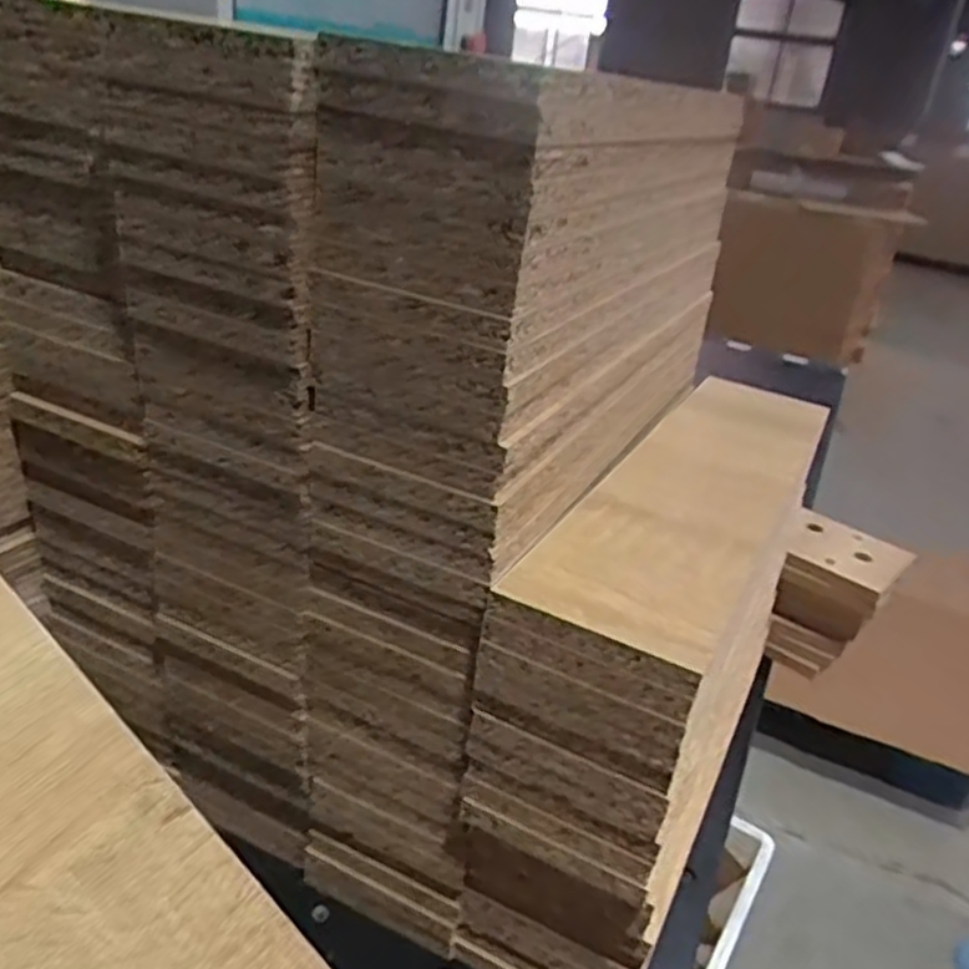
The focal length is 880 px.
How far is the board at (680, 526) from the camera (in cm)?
48.1
